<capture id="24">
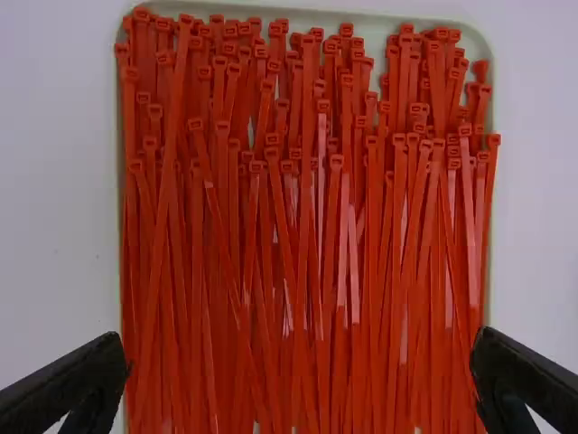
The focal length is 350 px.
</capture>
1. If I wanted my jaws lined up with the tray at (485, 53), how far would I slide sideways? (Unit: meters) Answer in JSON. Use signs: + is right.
{"right_m": 0.139}
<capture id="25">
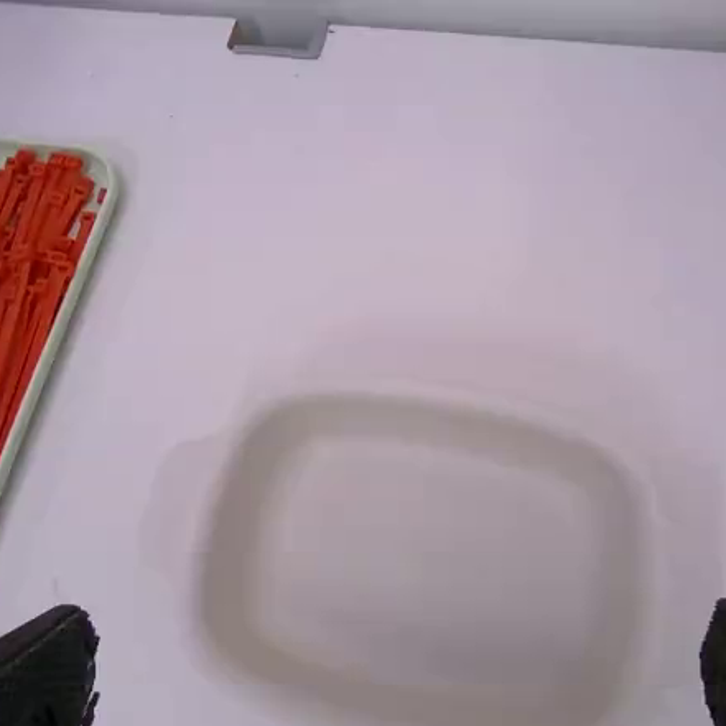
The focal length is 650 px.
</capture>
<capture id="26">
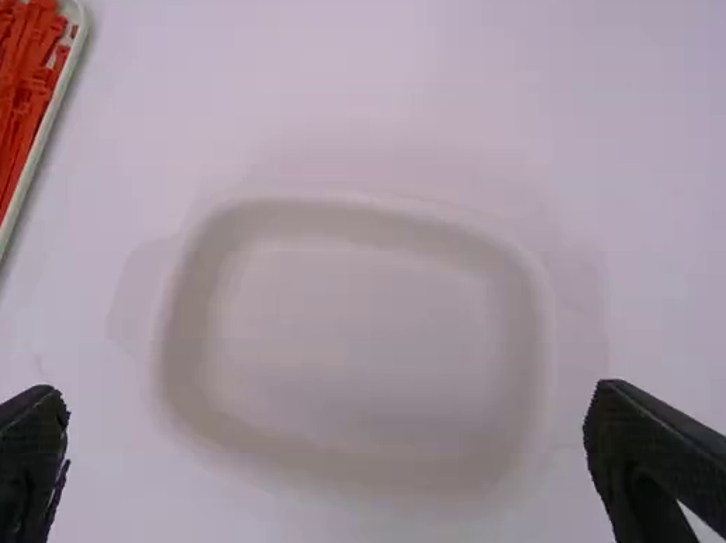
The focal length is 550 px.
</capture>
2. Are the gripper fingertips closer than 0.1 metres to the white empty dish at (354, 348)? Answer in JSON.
{"value": false}
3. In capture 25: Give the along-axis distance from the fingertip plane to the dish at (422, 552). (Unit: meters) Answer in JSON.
{"value_m": 0.168}
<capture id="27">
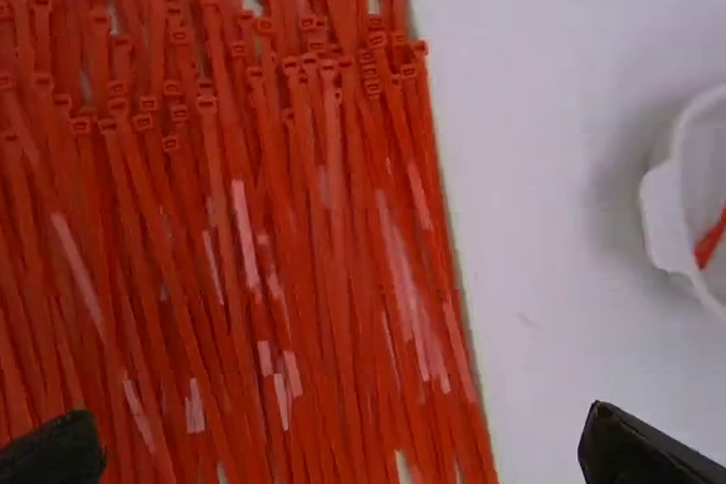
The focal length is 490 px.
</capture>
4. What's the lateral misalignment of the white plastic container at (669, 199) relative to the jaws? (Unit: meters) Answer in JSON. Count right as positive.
{"right_m": 0.182}
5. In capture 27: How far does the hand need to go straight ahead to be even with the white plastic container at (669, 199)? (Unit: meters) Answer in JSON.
{"value_m": 0.186}
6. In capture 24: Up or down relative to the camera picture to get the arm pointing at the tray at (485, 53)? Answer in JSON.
{"value": "up"}
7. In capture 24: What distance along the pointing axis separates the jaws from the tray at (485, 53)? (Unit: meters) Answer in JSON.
{"value_m": 0.216}
